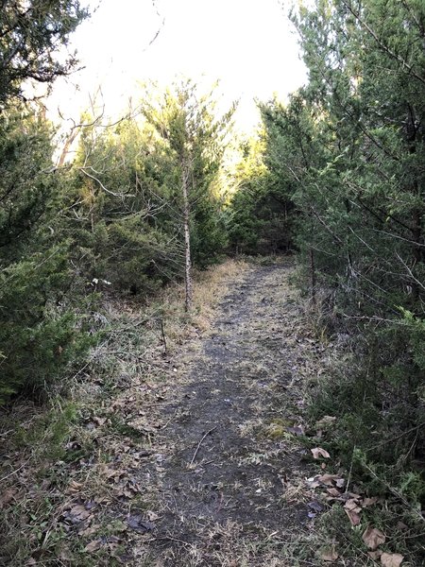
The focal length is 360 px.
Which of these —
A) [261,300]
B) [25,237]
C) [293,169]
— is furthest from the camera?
[261,300]

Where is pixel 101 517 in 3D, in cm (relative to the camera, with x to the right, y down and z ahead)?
(-91, 192, 300)

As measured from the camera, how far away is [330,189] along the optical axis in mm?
3922

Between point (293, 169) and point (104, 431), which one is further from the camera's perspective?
point (293, 169)

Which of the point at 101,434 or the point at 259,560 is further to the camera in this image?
the point at 101,434

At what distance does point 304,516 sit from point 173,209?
6.79m

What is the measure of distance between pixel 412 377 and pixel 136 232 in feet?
21.7

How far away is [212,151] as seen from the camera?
8750mm

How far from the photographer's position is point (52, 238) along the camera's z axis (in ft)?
17.4

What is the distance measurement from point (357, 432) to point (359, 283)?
5.65ft

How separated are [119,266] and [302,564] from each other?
7302 millimetres

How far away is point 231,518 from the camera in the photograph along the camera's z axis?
9.73 feet

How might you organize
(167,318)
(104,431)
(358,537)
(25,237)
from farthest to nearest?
1. (167,318)
2. (104,431)
3. (25,237)
4. (358,537)

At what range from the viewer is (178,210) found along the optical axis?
28.3 ft

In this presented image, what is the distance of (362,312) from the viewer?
13.0 feet

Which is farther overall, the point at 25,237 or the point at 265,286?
the point at 265,286

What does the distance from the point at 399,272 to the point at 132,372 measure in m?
3.89

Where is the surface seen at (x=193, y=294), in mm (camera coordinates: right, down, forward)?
(-540, 303, 10164)

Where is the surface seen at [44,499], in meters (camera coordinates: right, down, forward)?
(-1.41, 1.82, 3.07)

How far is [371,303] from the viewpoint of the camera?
3.74 m

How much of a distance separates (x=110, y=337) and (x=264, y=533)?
409cm

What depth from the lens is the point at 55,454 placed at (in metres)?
2.28

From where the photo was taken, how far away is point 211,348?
673 centimetres
